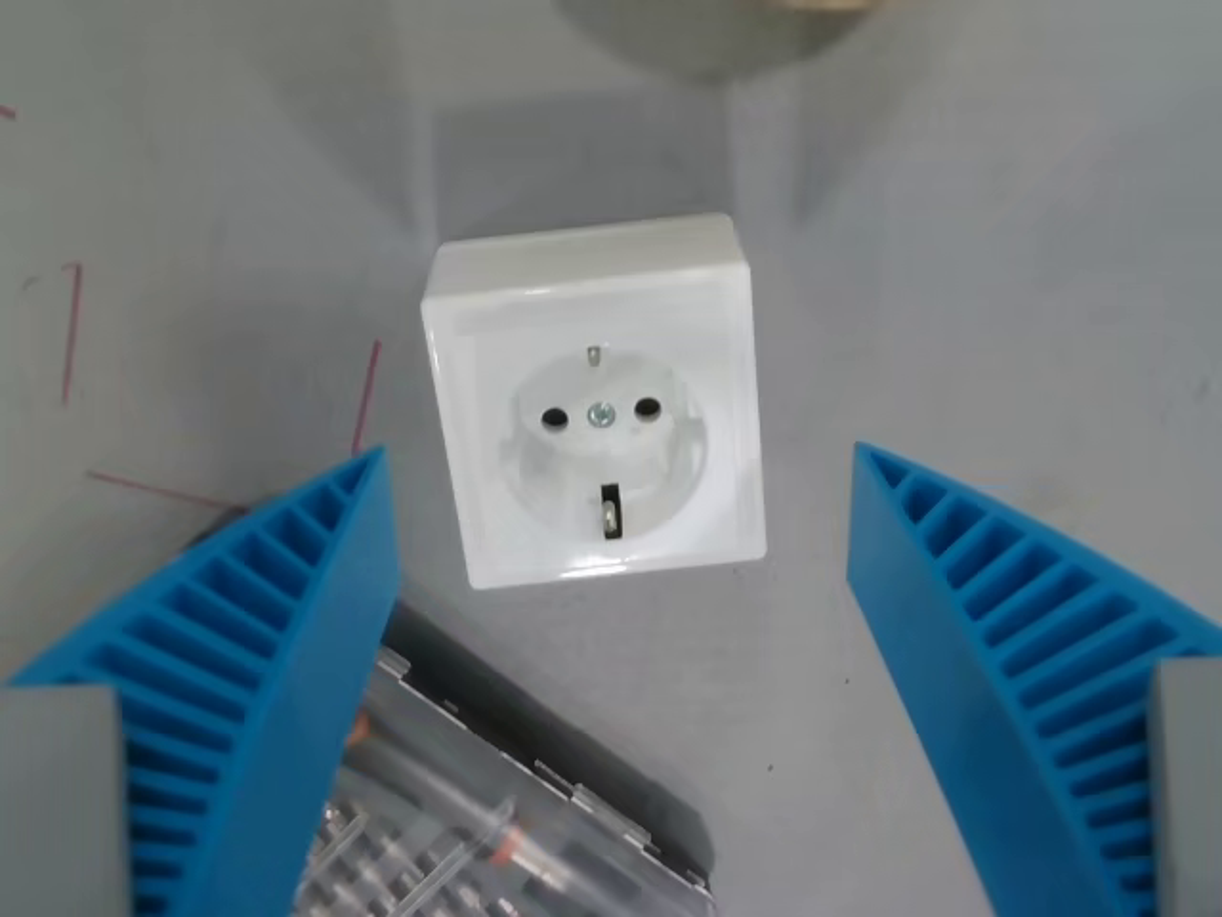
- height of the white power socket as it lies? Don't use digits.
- five centimetres
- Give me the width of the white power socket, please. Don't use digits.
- six centimetres
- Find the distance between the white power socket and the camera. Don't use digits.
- twenty-three centimetres
